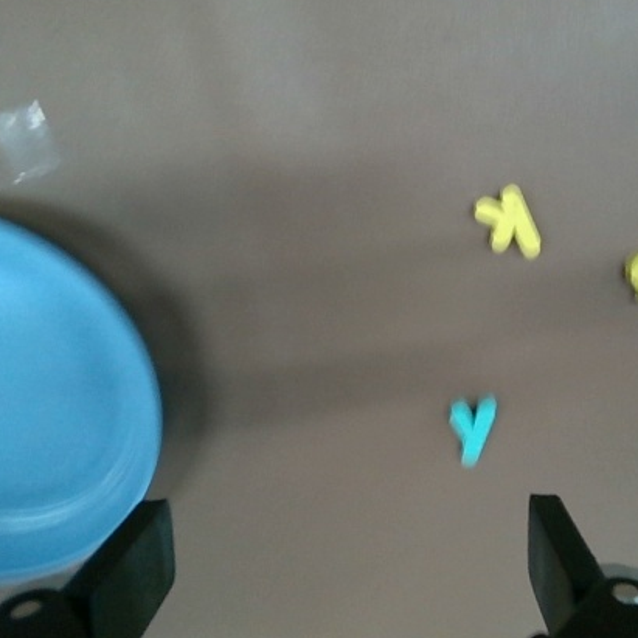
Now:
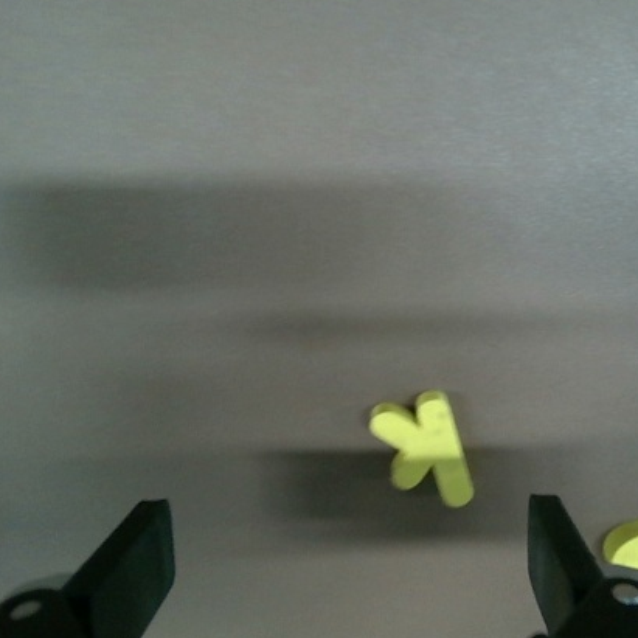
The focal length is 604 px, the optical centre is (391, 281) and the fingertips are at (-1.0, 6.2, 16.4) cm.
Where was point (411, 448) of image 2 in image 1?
[500, 225]
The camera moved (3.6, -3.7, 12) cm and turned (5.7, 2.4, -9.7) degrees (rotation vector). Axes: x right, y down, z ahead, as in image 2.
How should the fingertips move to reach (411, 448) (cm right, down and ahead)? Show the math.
In image 1: (500, 225)
Lens distortion: small
Corrected for the turn = (500, 225) rotated by (-5.7, -2.4, 9.7) degrees = (477, 302)
Parallax in y = 302 − 448 = -146 px
Pixels from centre = 302 − 281 = 21 px
Depth = (focal length × move down − pixels from centre × move ahead) / parallax = (604 × (-3.7) − 21 × 12) / (-146) = (-2234.8 − 252) / (-146) = -2486.8 / (-146) = 17.0 cm
Right of the camera = (x − centre x) × depth / focal length = (411 − 391) × 17.0 / 604 = 0.6 cm
Down from the camera = (y − centre y) × depth / focal length = (448 − 281) × 17.0 / 604 = 4.7 cm
Offset = (right, down, depth) − fingertips = (0.6, 4.7, 17.0) − (-1.0, 6.2, 16.4) = (1.6, -1.5, 0.6) cm
Would the fingertips close on that exact spot? maybe
